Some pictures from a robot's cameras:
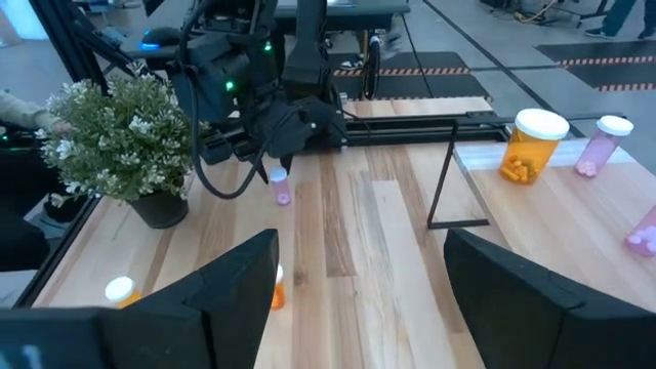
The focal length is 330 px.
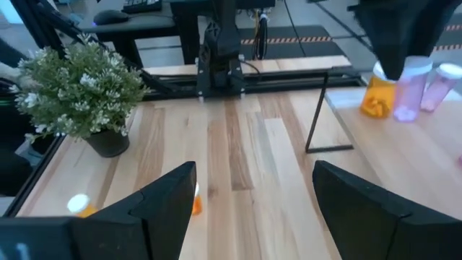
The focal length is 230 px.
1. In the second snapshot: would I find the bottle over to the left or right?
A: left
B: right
B
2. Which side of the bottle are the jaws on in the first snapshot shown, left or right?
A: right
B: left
B
